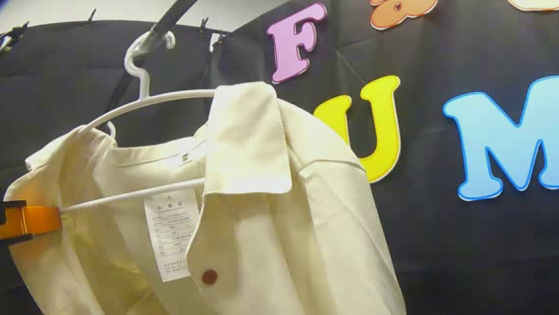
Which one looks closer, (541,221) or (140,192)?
(140,192)

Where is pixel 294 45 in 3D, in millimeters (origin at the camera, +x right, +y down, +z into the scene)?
(22, -472, 1125)

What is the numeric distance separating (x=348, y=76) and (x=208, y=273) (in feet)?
2.745

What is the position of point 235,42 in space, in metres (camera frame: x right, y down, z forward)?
(-0.237, -0.590, 1.365)

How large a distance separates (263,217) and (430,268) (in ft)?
2.139

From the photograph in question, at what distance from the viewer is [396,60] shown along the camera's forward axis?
83.7 cm

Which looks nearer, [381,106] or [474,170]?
[474,170]

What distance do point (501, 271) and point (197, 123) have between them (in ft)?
4.242

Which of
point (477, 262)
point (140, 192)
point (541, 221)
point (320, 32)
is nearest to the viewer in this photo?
point (140, 192)

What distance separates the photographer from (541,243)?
513 mm

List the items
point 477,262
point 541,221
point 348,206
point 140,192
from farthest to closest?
point 477,262 > point 541,221 > point 140,192 > point 348,206

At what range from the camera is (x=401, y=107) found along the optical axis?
80.4 centimetres

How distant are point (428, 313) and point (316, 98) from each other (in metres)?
0.808

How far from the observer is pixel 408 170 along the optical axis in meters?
0.767

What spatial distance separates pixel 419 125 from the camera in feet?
2.506

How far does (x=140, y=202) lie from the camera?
0.931 feet

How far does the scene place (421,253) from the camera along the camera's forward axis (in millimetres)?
713

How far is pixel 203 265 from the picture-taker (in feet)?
0.801

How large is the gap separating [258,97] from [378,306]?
21.5 cm

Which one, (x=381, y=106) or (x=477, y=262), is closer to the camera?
(x=477, y=262)

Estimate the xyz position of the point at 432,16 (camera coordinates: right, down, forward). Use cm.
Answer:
(38.9, -49.5, 77.6)

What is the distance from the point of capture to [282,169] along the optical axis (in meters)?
0.249

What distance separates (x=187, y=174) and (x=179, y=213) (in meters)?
0.040
